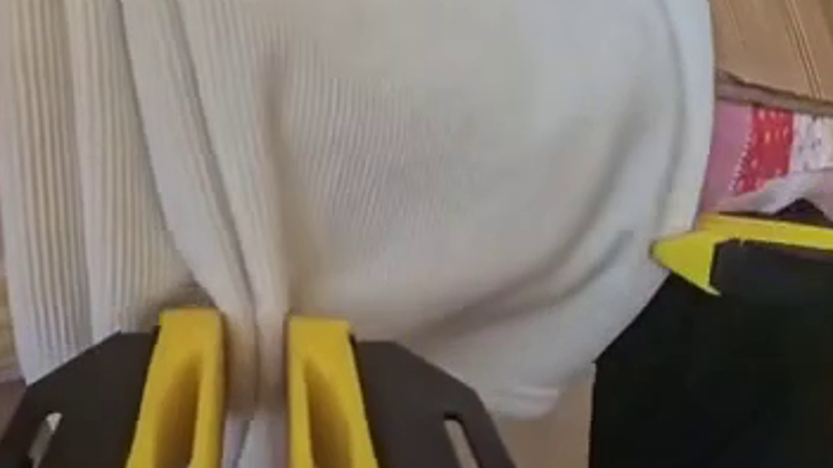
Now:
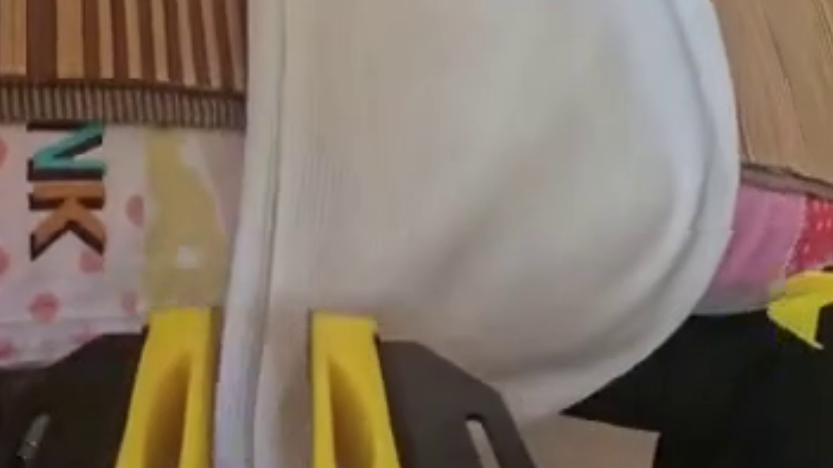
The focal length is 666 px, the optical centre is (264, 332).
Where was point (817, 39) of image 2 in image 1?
out of view
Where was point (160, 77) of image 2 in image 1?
out of view
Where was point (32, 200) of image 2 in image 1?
out of view
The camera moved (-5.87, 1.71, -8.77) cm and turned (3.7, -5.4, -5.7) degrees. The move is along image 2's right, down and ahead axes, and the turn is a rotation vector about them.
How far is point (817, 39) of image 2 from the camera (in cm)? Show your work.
In image 1: out of view, so can't triangulate
Depth by eye ≈ 61.9 cm
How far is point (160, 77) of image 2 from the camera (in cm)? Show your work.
In image 1: out of view, so can't triangulate
Depth by eye ≈ 27.0 cm
